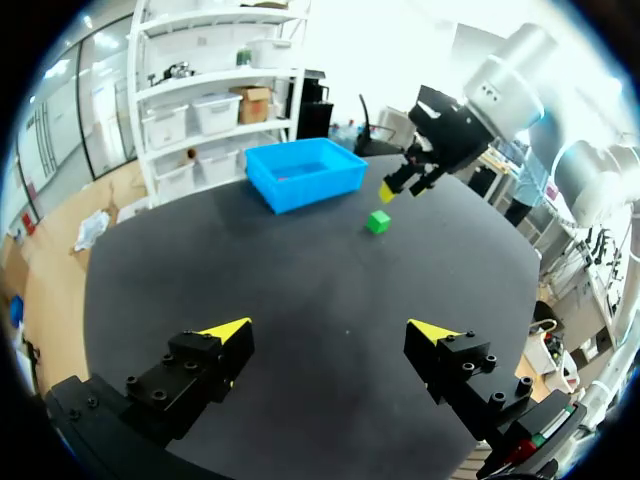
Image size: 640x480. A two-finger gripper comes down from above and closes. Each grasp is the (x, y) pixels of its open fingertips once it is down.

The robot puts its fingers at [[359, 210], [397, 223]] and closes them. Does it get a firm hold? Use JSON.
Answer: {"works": false, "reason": "slips"}

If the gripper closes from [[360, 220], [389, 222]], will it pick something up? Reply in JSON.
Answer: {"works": true}

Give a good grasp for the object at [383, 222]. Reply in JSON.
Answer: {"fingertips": [[366, 219], [385, 233]]}

